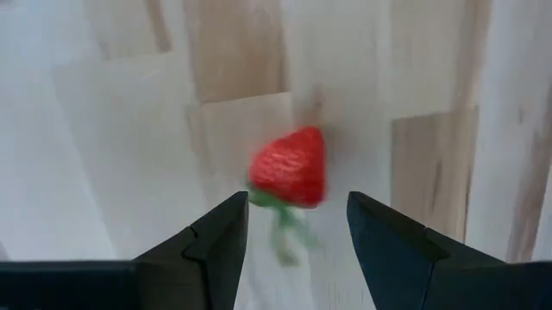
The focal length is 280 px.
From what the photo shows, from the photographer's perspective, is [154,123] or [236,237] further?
[154,123]

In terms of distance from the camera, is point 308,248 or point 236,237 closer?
point 236,237

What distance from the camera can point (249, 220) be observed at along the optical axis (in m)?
0.127

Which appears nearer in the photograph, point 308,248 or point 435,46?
point 435,46

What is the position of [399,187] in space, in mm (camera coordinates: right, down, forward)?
(58, 14, 133)

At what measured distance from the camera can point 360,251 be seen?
0.094 metres

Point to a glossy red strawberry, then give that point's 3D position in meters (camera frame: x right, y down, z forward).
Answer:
[291, 168], at (0.005, 0.004, 0.106)

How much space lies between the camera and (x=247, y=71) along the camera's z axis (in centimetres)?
10.8

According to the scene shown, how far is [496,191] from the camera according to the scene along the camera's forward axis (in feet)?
0.463

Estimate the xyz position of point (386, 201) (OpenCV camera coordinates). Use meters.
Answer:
(0.052, 0.021, 0.134)

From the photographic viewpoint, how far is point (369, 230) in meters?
0.087

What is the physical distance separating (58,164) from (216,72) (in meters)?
0.072

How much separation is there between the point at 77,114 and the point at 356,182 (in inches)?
4.64

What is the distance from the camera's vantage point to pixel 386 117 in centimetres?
12.1

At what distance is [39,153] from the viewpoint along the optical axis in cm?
10.6

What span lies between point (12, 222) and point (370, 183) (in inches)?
6.01

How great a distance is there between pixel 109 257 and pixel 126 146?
5.3cm

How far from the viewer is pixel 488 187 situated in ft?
0.458
